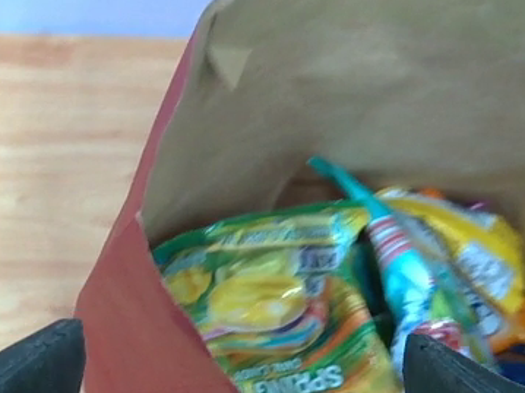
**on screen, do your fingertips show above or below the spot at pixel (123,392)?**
above

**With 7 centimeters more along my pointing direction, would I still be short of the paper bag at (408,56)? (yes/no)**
yes

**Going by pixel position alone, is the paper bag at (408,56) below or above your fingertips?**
above

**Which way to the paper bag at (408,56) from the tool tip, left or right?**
right

